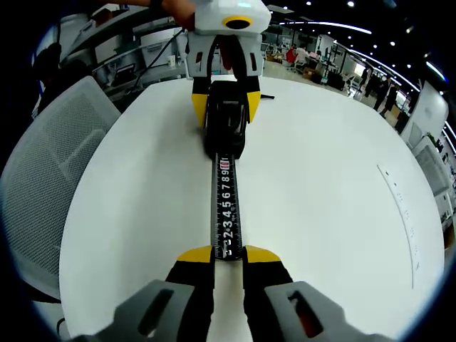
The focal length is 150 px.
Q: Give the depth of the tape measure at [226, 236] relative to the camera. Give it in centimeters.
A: 11.9
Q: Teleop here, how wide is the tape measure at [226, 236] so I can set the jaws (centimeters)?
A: 2.6
